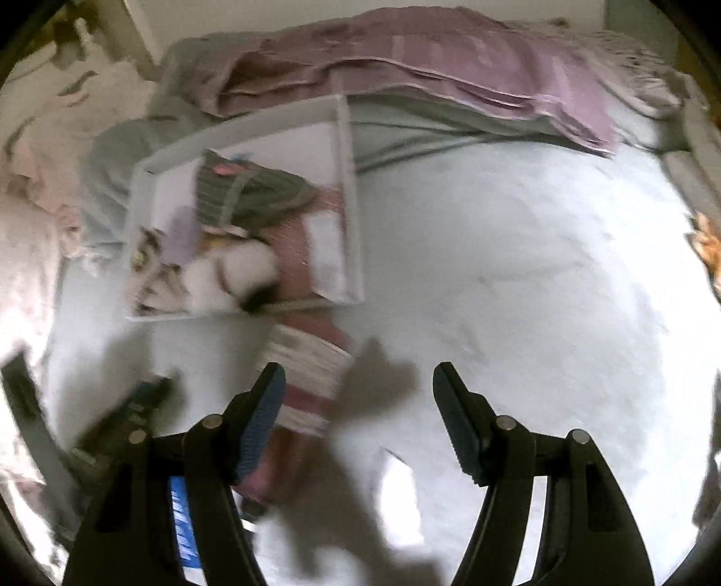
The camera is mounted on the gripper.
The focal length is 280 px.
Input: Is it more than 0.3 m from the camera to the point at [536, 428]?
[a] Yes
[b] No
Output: [b] No
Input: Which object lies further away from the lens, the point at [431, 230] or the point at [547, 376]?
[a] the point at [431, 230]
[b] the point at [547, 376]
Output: [a] the point at [431, 230]
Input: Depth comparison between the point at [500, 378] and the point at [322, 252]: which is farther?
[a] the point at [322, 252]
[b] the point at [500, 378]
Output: [a] the point at [322, 252]
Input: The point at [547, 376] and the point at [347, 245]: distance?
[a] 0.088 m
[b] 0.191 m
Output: [b] 0.191 m
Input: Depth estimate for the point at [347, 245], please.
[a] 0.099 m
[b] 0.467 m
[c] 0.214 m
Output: [c] 0.214 m
